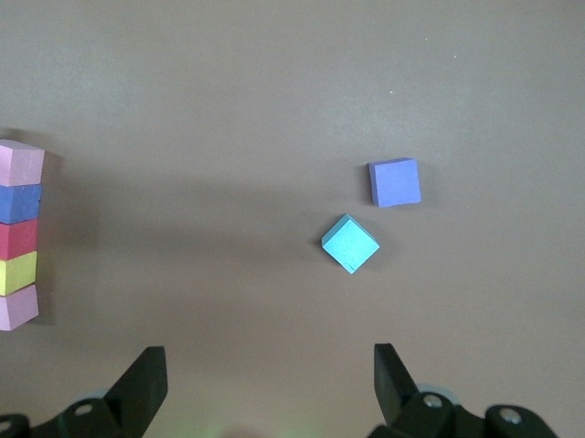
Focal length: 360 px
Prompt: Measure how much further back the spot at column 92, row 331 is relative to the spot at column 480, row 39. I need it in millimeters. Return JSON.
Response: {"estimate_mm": 127}

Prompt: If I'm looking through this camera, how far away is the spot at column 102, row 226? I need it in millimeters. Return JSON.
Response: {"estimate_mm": 597}

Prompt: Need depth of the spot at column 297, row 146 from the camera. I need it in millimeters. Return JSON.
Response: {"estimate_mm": 551}

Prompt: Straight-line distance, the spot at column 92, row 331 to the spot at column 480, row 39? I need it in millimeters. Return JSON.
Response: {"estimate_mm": 794}

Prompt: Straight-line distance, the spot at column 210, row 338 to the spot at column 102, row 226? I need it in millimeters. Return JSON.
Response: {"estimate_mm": 267}

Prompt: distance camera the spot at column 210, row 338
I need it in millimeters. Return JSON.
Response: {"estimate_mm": 618}

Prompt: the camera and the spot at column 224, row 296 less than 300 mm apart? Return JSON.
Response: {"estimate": false}

